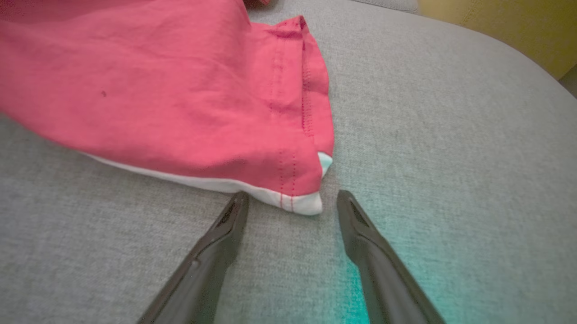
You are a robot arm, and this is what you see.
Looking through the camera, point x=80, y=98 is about 10 cm away.
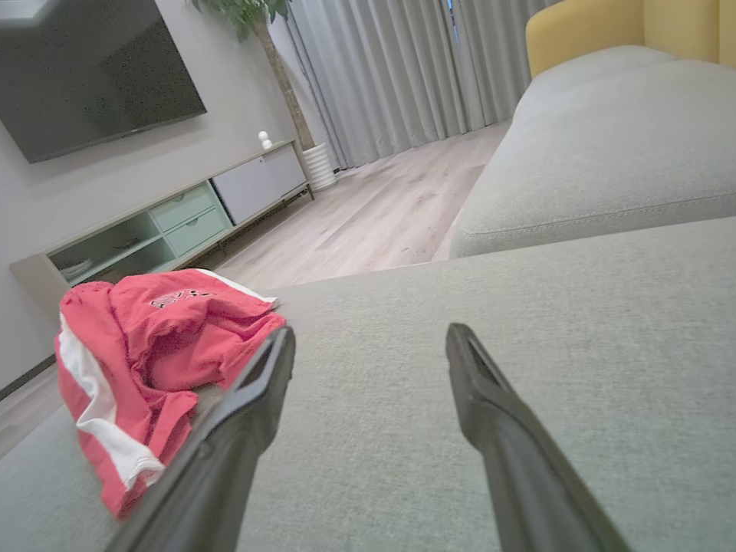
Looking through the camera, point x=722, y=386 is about 17 cm away.
